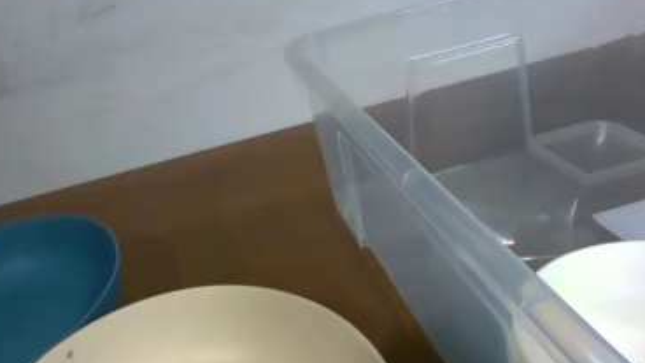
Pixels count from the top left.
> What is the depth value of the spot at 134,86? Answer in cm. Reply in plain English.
I'd say 56.3 cm.
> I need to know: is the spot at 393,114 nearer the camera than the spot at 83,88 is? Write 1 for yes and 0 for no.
1
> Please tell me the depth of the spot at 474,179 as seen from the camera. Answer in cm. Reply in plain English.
The depth is 47.5 cm.
